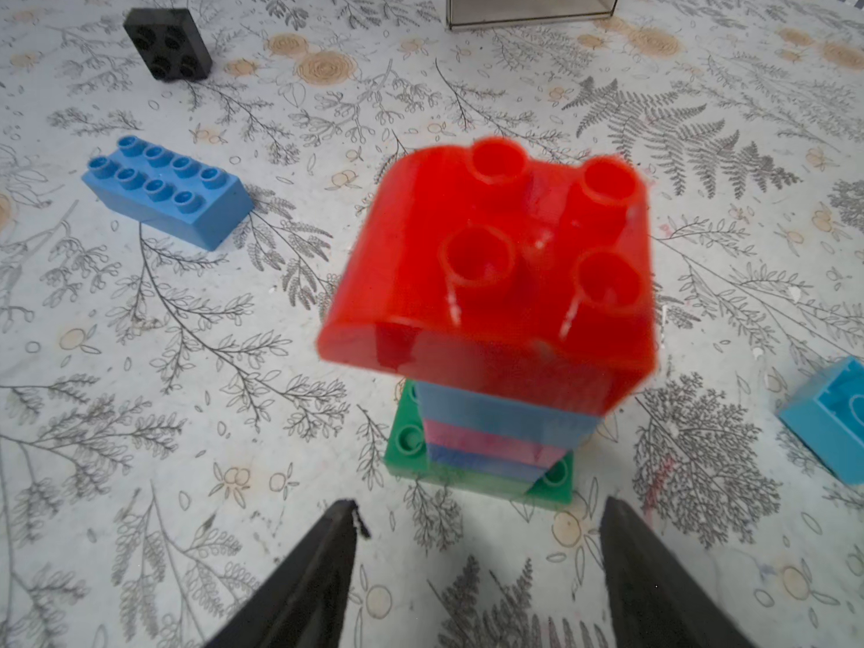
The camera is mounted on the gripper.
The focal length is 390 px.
Suppose the red brick at column 493, row 263 stays put and the black brick at column 169, row 43 gets nudged toward it. Seen from the camera, does the black brick at column 169, row 43 slide left or right?
Right
In normalised coordinates running from -1 at the left edge to +1 at the right edge, is the black brick at column 169, row 43's horizontal coordinate positive or negative?
Negative
